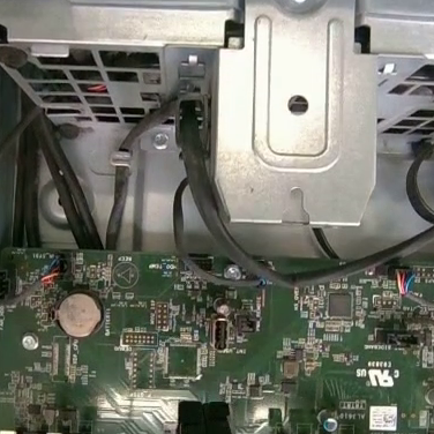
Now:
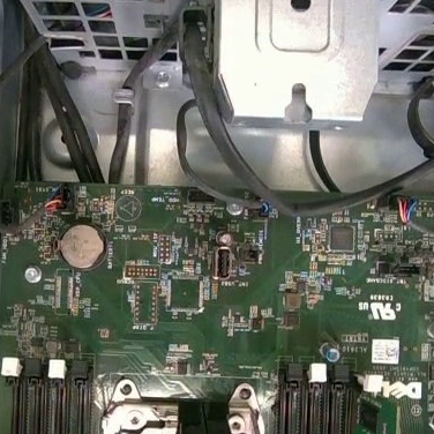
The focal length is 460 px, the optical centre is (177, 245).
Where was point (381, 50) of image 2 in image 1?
[380, 119]
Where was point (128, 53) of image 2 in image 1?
[125, 118]
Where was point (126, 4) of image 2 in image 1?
[122, 84]
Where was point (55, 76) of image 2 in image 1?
[52, 141]
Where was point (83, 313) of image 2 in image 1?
[81, 380]
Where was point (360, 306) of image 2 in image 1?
[358, 373]
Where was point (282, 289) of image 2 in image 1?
[279, 356]
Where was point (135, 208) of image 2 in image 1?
[133, 275]
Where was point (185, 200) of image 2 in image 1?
[182, 266]
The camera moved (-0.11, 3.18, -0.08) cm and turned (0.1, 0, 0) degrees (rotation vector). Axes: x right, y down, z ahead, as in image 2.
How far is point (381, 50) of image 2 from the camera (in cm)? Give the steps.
In image 1: (380, 119)
Lens distortion: small
Corrected for the turn = (380, 119) rotated by (-0.1, 0, 0) degrees = (380, 120)
Shift in y = 120 - 50 = 70 px
Pixels from centre = 120 - 245 = -125 px
Depth = (focal length * move down - pixels from centre * move ahead) / shift = (460 * 3.18 - (-125) * (-0.08)) / 70 = (1462.8 - 10) / 70 = 1452.8 / 70 = 20.8 cm
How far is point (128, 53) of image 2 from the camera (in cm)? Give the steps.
In image 1: (125, 118)
Lens distortion: small
Corrected for the turn = (125, 118) rotated by (-0.1, 0, 0) degrees = (125, 119)
Shift in y = 119 - 53 = 66 px
Pixels from centre = 119 - 245 = -126 px
Depth = (focal length * move down - pixels from centre * move ahead) / shift = (460 * 3.18 - (-126) * (-0.08)) / 66 = (1462.8 - 10.08) / 66 = 1452.72 / 66 = 22.0 cm
